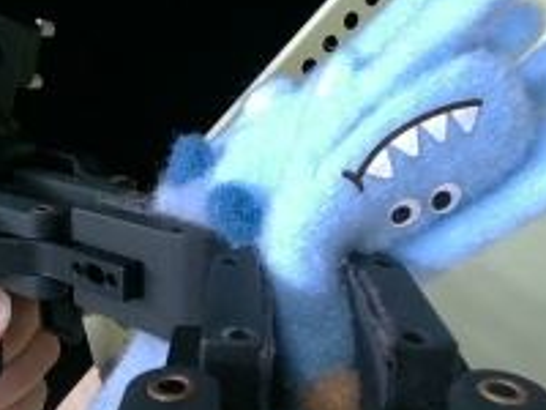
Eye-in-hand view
<question>Estimate the distance that separates the spot at [435, 159] and the spot at [337, 258]. (in cm) Tell me briefly.</question>
<answer>The distance separating the spot at [435, 159] and the spot at [337, 258] is roughly 2.0 cm.</answer>
<question>What's the distance to the spot at [301, 293] from the camera position, in cm? Tell me briefly.</question>
<answer>The distance from the camera to the spot at [301, 293] is 9.0 cm.</answer>
<question>Find the depth of the spot at [399, 225]. (in cm) Tell me briefly.</question>
<answer>The distance between the lens and the spot at [399, 225] is 9.3 cm.</answer>
